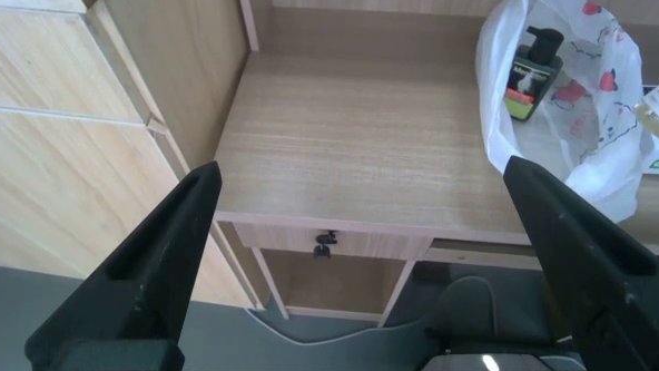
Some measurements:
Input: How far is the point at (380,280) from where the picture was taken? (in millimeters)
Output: Its depth is about 988 millimeters.
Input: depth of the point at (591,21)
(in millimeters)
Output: That's 511 millimeters.
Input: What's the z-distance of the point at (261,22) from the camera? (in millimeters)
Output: 622 millimeters.
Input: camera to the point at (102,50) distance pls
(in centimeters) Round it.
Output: That's 32 centimeters.
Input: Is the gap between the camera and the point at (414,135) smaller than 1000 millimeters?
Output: Yes
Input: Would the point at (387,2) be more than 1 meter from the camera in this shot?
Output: No
